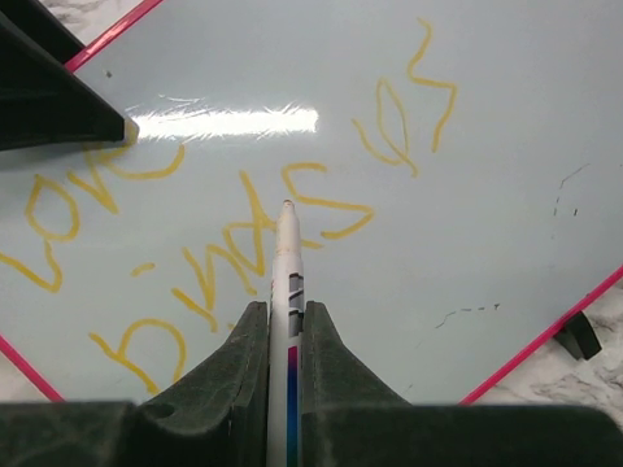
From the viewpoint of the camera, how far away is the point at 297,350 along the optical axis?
0.415 ft

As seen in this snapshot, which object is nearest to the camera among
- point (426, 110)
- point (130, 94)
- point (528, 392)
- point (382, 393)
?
point (382, 393)

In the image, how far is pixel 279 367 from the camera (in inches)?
4.75

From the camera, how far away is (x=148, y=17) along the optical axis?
27.3 cm

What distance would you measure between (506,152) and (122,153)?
0.22 metres

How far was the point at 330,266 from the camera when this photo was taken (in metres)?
0.30

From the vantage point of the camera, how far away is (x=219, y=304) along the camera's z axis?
29.2 cm

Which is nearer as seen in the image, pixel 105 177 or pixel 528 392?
pixel 105 177

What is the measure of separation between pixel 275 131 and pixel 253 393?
222 mm

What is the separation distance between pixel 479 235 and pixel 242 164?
0.482 feet

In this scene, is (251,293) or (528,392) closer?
(251,293)

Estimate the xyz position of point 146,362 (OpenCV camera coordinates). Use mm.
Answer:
(-95, 74, 289)

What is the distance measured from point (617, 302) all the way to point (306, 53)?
0.848 ft

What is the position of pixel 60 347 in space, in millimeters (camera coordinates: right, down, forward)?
(-142, 64, 285)

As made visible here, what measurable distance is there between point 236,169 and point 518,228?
172mm

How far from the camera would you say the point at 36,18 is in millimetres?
258

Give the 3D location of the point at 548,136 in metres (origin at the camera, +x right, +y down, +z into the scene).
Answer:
(0.144, -0.059, 0.309)

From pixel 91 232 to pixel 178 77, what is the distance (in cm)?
9.9

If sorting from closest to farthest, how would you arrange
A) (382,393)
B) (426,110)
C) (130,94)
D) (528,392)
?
(382,393) < (130,94) < (426,110) < (528,392)

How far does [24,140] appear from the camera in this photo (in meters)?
0.24

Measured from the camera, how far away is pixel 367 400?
79 mm

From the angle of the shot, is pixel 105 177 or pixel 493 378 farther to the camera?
pixel 493 378

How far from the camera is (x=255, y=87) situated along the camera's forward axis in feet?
0.96
